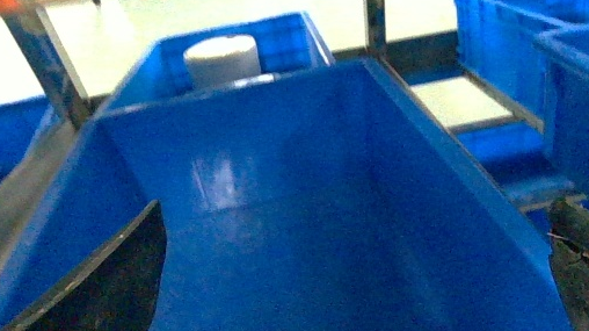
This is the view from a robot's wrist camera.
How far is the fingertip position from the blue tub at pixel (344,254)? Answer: 44.7 centimeters
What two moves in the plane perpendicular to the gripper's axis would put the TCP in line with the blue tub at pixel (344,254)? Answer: 3.0 centimeters right; 32.5 centimeters down
